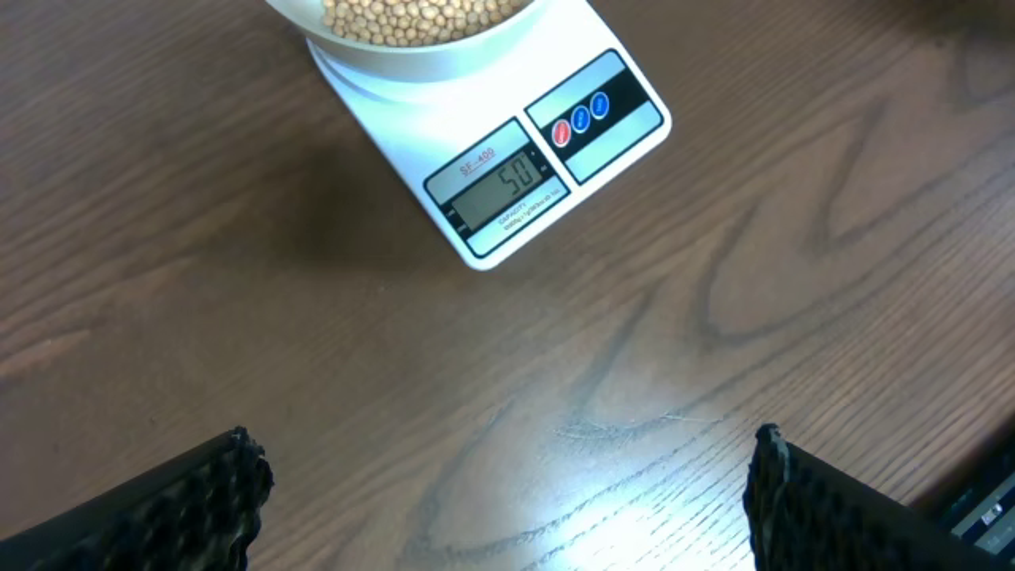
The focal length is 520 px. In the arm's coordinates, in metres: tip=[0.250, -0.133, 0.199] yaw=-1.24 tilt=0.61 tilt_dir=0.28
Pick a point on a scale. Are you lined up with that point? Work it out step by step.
Scale: at (509, 140)
Where the gripper would land if it went straight down: (495, 397)
Error right in the picture ~ 0.006 m
Error up in the picture ~ 0.146 m
Picture right, in the arm's axes = (cos(yaw), sin(yaw)) = (cos(-1.24), sin(-1.24)) = (0.325, -0.946)
Picture up, in the arm's axes = (-sin(yaw), cos(yaw)) = (0.946, 0.325)
Move = error right * picture right + error up * picture up = 0.006 * (0.325, -0.946) + 0.146 * (0.946, 0.325) = (0.140, 0.042) m
Goal = tip + move = (0.250, -0.133) + (0.140, 0.042) = (0.390, -0.091) m
Length of the move = sqrt(0.140**2 + 0.042**2) = 0.146 m
Lined up (within 0.02 m)? 0.146 >= 0.02, so no
